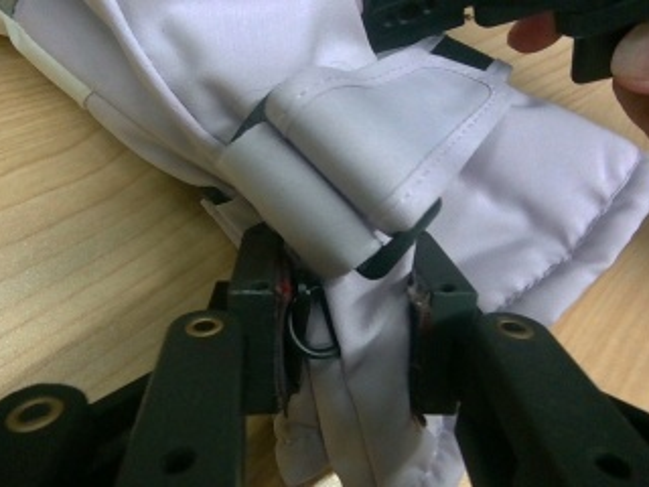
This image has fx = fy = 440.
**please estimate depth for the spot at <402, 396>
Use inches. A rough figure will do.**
I'd estimate 3 in.

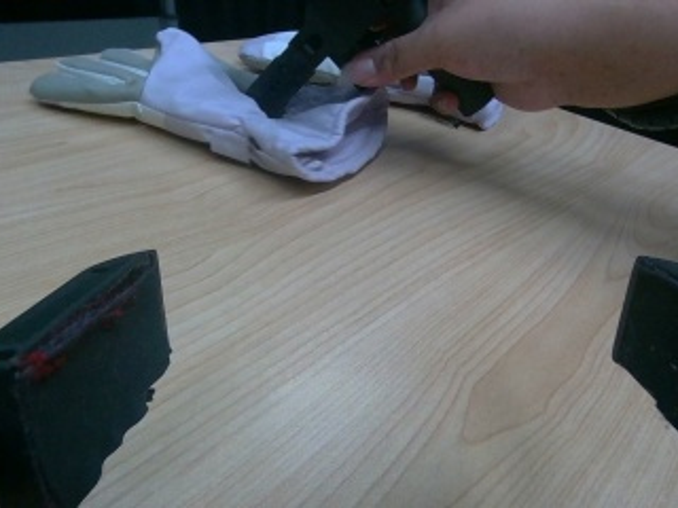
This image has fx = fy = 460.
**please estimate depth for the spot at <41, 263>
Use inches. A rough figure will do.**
I'd estimate 8 in.

